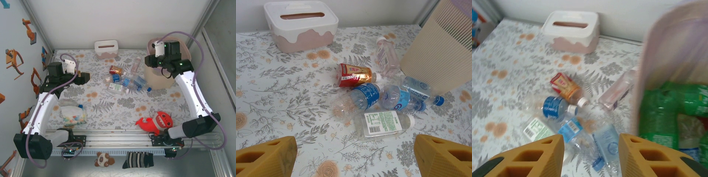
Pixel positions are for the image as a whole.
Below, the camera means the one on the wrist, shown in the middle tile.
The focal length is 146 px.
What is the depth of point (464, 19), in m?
0.338
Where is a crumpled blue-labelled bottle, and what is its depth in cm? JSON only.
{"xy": [357, 99], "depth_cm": 35.1}
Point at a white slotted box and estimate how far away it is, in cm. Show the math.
Location: (300, 22)
Opposite edges: (269, 28), (338, 22)
Apparent size = √((338 - 269)² + (28 - 22)²) = 69 px
Actual size ≈ 19.6 cm
Distance from the camera = focal length · actual size / apparent size = 146 · 19.6 / 69 = 41.5 cm
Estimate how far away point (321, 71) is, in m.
0.437
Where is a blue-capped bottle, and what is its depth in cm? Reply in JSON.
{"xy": [422, 91], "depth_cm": 44.1}
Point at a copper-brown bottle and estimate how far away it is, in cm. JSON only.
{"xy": [355, 74], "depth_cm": 39.4}
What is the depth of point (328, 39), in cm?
47.6
